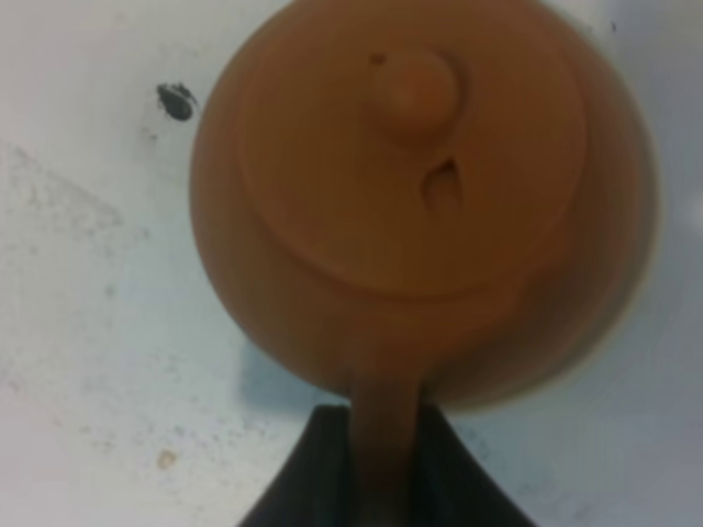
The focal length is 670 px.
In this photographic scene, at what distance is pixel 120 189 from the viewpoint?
0.613 feet

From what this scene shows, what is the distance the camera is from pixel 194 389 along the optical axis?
0.182 m

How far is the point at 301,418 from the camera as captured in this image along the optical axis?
0.586 feet

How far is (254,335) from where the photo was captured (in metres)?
0.173

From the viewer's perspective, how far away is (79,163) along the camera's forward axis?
188 millimetres

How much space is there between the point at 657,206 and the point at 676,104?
27 mm

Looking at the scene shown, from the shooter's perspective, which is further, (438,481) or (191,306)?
(191,306)

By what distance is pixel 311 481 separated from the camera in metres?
0.083

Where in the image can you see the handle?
(385, 434)

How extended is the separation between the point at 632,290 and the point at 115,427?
5.55 inches

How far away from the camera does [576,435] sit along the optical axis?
172 mm

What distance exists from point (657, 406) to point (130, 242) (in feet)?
0.477

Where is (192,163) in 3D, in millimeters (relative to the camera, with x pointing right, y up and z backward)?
(-42, 27, -176)

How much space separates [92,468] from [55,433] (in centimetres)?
1.4

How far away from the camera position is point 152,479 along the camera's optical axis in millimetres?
182

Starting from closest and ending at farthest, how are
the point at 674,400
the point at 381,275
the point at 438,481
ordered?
the point at 438,481
the point at 381,275
the point at 674,400

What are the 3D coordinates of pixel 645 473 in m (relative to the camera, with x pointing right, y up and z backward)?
(0.073, -0.053, -0.171)

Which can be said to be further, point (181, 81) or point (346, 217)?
point (181, 81)
